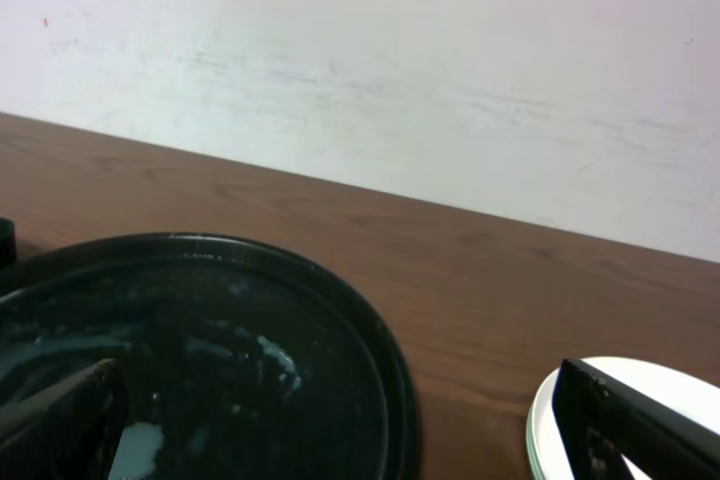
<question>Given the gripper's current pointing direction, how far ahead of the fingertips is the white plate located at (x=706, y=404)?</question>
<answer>14.8 centimetres</answer>
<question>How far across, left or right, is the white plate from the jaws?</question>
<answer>Right by 25.2 centimetres</answer>
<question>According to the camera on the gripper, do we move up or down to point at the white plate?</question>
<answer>Down</answer>
